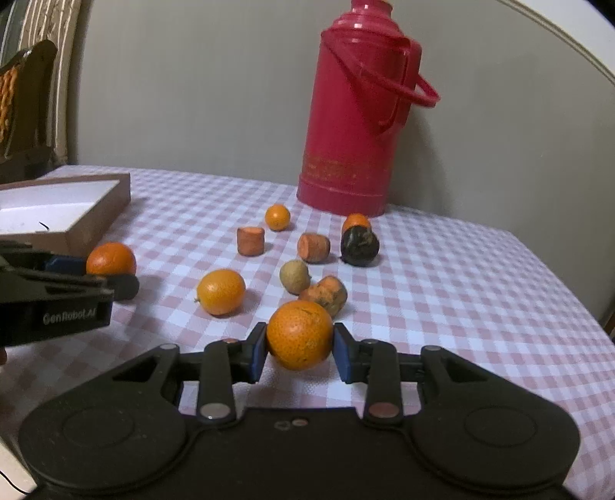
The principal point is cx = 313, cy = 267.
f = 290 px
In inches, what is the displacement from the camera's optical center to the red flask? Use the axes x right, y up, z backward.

(3.1, 8.7, -11.3)

